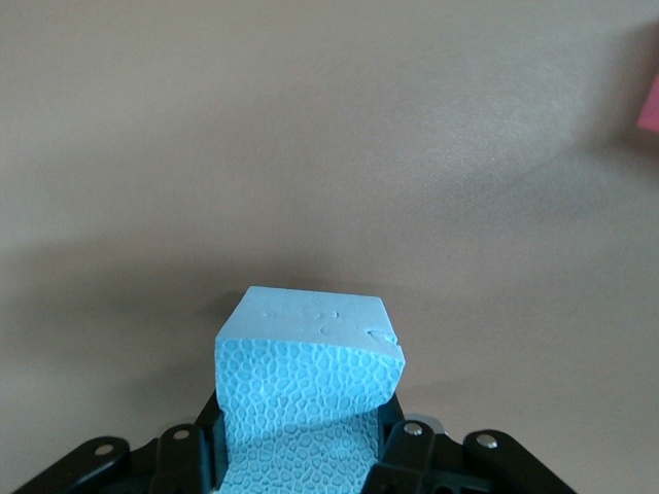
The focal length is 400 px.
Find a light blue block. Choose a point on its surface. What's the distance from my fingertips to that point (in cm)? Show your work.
Where the fingertips would meet: pixel (305, 393), depth ≈ 16.4 cm
Light blue block: pixel (310, 362), depth ≈ 12.4 cm
Forward = object depth - fingertip depth = 12.4 - 16.4 = -4.0 cm
Right of the fingertips ≈ 0.4 cm
Down from the fingertips ≈ -2.4 cm
Straight-line distance = √(forward² + right² + down²) = √((-4.0)² + 0.4² + (-2.4)²) = 4.7 cm
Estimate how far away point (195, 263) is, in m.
0.212
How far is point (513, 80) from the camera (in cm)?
19.7
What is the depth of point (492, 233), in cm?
20.4
